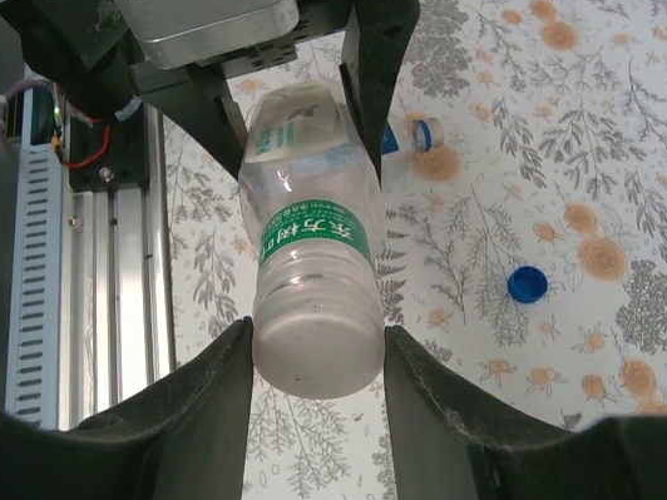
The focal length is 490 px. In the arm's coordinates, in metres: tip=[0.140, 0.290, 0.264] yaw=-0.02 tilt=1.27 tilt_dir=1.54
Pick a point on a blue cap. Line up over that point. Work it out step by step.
Blue cap: pixel (528, 285)
Where the gripper would land: (320, 334)
Gap right in the image ~ 0.182 m
Gap up in the image ~ 0.115 m
Image right, in the arm's axes = (cos(yaw), sin(yaw)) = (cos(-0.02), sin(-0.02)) = (1.000, -0.020)
Image up, in the arm's axes = (-sin(yaw), cos(yaw)) = (0.020, 1.000)
Move = gap right * image right + gap up * image up = 0.182 * (1.000, -0.020) + 0.115 * (0.020, 1.000) = (0.184, 0.111) m
Target = tip + move = (0.140, 0.290) + (0.184, 0.111) = (0.324, 0.401) m
Distance to move = sqrt(0.184**2 + 0.111**2) = 0.215 m
Already lined up (within 0.02 m)? 0.215 >= 0.02, so no
